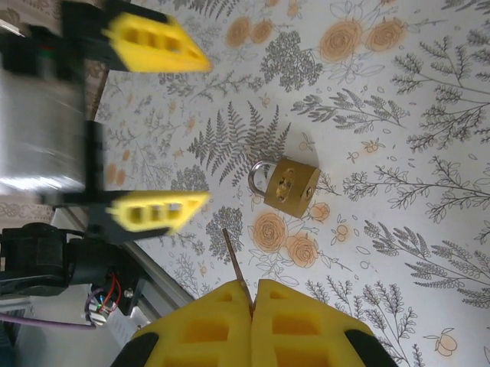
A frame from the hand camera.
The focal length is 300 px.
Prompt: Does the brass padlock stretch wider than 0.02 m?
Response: yes

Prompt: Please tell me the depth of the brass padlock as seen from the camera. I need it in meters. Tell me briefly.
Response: Close to 0.267 m.

